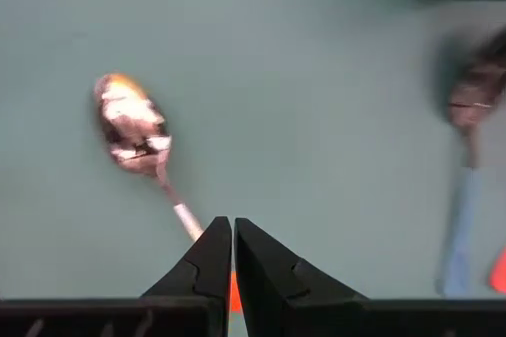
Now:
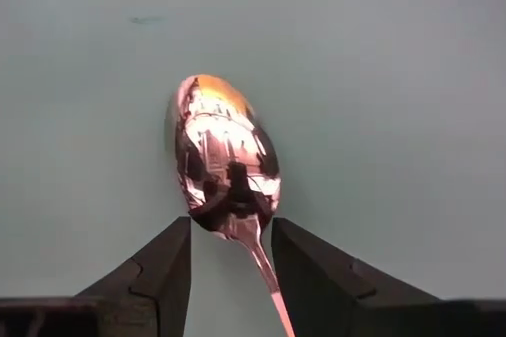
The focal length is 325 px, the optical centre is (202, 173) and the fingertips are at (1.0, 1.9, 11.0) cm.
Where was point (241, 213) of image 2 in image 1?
[145, 155]
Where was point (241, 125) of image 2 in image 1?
[142, 106]
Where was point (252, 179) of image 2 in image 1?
[153, 139]
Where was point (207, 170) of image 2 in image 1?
[123, 136]
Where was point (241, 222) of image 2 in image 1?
[144, 159]
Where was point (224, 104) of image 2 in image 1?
[129, 93]
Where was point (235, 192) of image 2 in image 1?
[142, 147]
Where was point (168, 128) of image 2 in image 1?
[90, 110]
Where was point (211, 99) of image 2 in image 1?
[119, 90]
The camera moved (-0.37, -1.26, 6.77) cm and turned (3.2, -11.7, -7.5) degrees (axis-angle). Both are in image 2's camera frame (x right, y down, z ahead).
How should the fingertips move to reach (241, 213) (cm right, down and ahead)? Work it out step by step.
Same point in image 1: (145, 155)
Lens distortion: small
With the camera's turn undone = (145, 155) rotated by (-3.2, 11.7, 7.5) degrees = (213, 170)
Disparity in y = 170 - 213 = -43 px
Pixels from centre = 170 - 173 = -3 px
Depth = (focal length * move down - pixels from centre * move ahead) / disparity = (325 * (-1.26) - (-3) * 6.77) / (-43) = (-409.5 - (-20.31)) / (-43) = -389.19 / (-43) = 9.1 cm
Right of the camera = (x - centre x) * depth / focal length = (241 - 202) * 9.1 / 325 = 1.1 cm
Down from the camera = (y - centre y) * depth / focal length = (213 - 173) * 9.1 / 325 = 1.1 cm
Offset = (right, down, depth) - fingertips = (1.1, 1.1, 9.1) - (1.0, 1.9, 11.0) = (0.1, -0.8, -1.9) cm
Would the fingertips close on that exact spot? maybe
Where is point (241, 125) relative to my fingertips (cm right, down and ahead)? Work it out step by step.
Same point in image 1: (142, 106)
Lens distortion: small
With the camera's turn undone = (142, 106) rotated by (-3.2, 11.7, 7.5) degrees = (217, 123)
Disparity in x = 217 - 241 = -24 px
Pixels from centre = 217 - 202 = 15 px
Depth = (focal length * move right - pixels from centre * move ahead) / disparity = (325 * (-0.37) - 15 * 6.77) / (-24) = (-120.25 - 101.55) / (-24) = -221.8 / (-24) = 9.2 cm
Right of the camera = (x - centre x) * depth / focal length = (241 - 202) * 9.2 / 325 = 1.1 cm
Down from the camera = (y - centre y) * depth / focal length = (125 - 173) * 9.2 / 325 = -1.4 cm
Offset = (right, down, depth) - fingertips = (1.1, -1.4, 9.2) - (1.0, 1.9, 11.0) = (0.1, -3.3, -1.8) cm
Would the fingertips close on that exact spot? no
